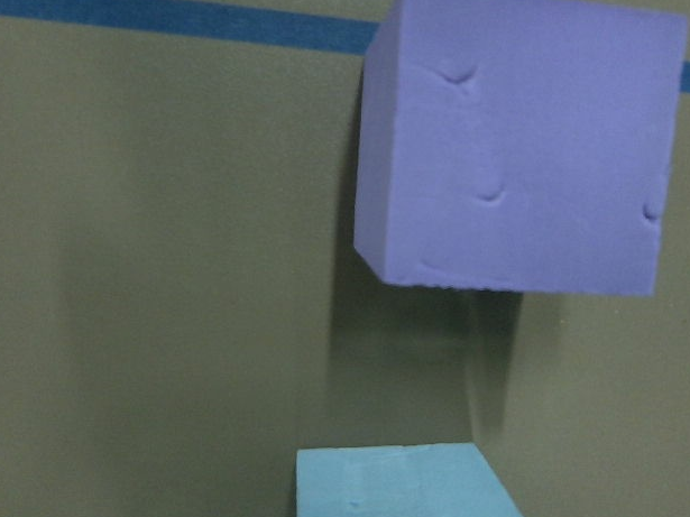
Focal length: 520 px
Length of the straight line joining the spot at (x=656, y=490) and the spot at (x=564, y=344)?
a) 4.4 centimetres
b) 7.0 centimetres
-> b
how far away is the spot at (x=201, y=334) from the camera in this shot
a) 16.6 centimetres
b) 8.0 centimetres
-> a
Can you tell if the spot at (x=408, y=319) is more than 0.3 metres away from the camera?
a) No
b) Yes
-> a
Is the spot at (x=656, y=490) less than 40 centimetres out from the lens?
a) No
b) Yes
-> b
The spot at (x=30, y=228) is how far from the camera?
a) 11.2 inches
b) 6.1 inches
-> b
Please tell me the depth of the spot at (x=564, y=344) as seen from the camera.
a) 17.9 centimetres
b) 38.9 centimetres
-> a
